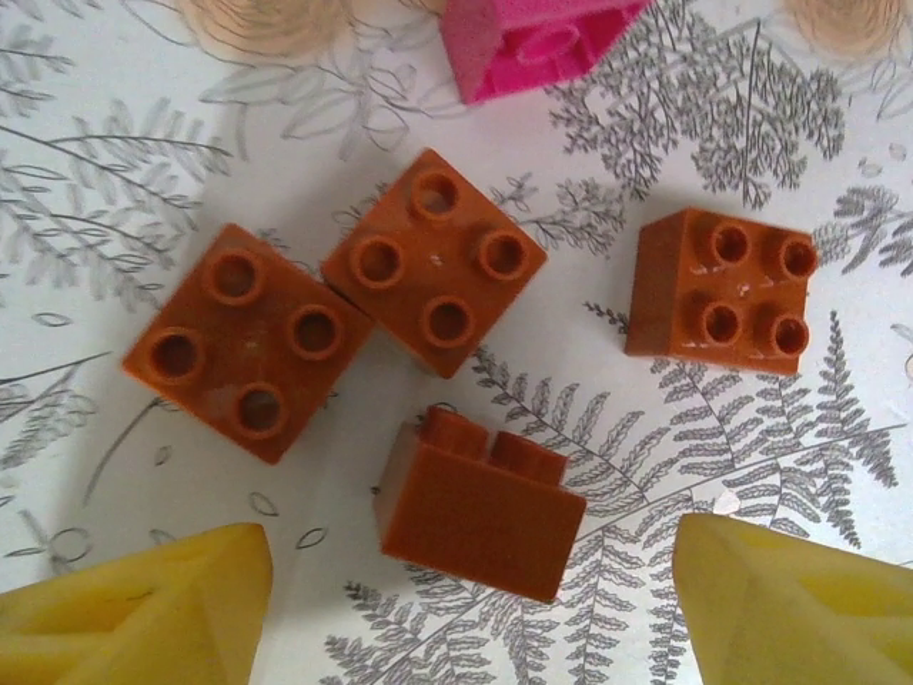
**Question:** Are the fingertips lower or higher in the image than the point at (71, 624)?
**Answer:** Higher

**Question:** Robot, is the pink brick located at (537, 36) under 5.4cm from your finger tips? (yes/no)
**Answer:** No

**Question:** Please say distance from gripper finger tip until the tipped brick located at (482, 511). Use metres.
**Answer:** 0.006m

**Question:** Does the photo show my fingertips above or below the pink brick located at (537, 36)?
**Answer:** Below

